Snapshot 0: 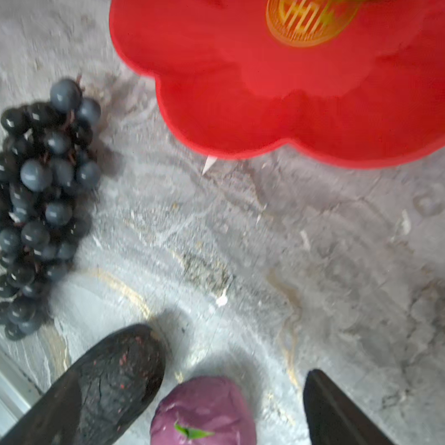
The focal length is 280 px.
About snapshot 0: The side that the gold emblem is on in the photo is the right.
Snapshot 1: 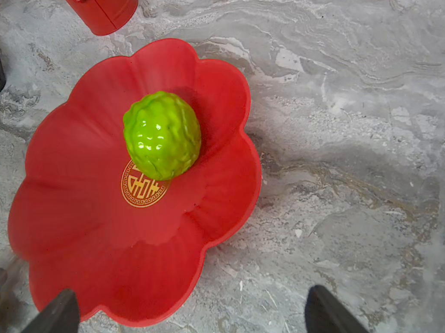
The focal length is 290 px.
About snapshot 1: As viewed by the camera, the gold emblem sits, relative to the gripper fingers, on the left.
